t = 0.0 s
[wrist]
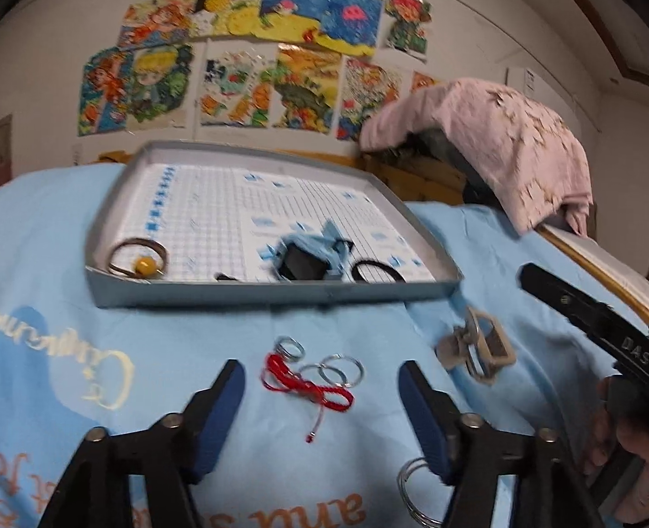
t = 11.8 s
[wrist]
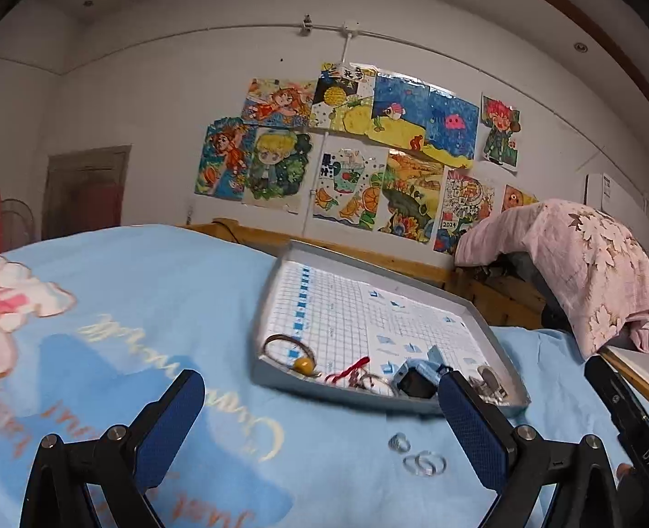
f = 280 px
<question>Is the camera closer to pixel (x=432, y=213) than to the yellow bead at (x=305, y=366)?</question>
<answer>no</answer>
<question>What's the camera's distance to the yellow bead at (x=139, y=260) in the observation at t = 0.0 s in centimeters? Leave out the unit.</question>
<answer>16.2</answer>
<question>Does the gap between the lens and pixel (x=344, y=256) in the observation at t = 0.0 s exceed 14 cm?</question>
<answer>yes</answer>
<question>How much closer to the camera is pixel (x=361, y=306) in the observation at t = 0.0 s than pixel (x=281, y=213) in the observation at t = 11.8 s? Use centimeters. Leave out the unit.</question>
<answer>93.4</answer>
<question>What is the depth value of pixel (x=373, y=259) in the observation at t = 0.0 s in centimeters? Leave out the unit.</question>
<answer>29.3</answer>
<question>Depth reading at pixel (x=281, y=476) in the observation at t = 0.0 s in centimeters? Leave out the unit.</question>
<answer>9.6</answer>
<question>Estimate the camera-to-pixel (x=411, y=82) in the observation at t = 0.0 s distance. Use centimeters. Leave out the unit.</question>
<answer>102.1</answer>
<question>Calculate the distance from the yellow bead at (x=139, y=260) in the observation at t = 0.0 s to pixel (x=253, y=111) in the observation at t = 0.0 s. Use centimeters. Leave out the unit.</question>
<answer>97.8</answer>
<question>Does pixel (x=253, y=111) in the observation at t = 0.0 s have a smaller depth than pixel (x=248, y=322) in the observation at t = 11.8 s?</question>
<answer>no</answer>
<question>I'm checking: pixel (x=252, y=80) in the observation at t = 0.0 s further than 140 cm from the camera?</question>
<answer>no</answer>
